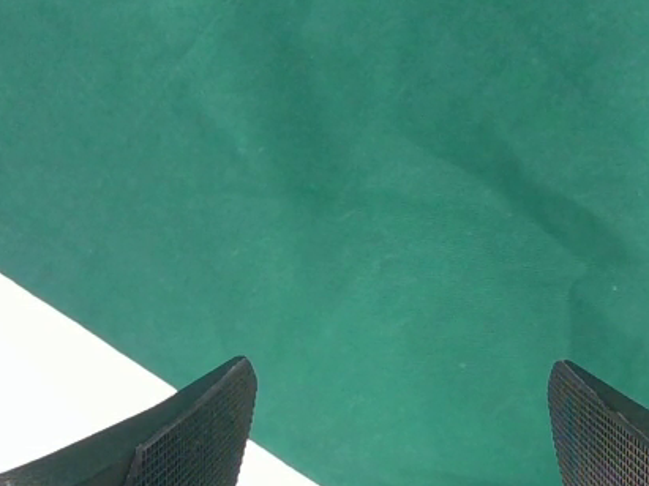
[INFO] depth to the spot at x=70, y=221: 26.5 cm
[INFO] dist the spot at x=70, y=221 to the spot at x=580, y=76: 20.7 cm
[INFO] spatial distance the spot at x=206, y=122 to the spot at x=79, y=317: 10.7 cm
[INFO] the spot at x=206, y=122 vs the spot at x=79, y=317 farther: The spot at x=79, y=317
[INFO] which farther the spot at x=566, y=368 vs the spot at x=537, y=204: The spot at x=537, y=204
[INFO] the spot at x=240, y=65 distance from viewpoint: 23.4 cm
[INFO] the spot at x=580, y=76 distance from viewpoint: 21.8 cm
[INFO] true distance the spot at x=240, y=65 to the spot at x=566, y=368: 16.2 cm
